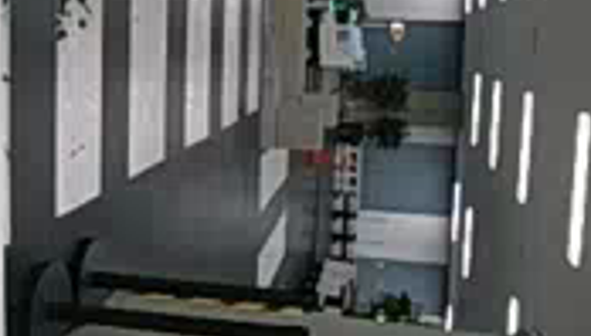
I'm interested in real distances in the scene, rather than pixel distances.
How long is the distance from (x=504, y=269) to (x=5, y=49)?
826.1 cm

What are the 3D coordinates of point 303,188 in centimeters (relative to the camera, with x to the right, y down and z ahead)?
(7.8, 27.7, 1076.2)

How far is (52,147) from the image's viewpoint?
243.0cm

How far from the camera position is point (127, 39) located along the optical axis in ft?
10.05

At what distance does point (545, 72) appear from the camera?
7.76 meters

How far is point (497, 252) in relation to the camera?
1006.5cm

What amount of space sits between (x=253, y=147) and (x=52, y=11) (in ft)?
13.41

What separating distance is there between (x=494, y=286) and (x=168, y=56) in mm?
7418

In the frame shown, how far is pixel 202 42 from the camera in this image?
4.33 m

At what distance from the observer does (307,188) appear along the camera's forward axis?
11072 millimetres

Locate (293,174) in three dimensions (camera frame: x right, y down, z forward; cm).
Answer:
(-5.8, 7.4, 949.8)

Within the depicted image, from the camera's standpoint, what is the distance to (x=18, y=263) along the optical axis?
7.396ft

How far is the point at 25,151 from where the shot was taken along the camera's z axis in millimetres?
2223

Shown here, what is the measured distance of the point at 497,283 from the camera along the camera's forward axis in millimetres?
9730

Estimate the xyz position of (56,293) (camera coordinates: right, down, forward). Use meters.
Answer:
(-0.811, 0.425, 2.443)

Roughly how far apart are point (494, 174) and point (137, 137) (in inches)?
317.29

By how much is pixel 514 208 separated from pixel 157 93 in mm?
6347
